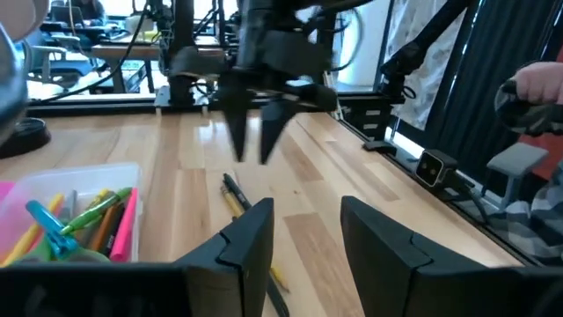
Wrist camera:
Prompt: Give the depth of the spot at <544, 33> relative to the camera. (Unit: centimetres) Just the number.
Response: 156.5

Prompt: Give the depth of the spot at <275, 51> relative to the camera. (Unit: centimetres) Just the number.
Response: 25.5

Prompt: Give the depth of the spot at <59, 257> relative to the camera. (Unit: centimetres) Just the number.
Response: 24.8

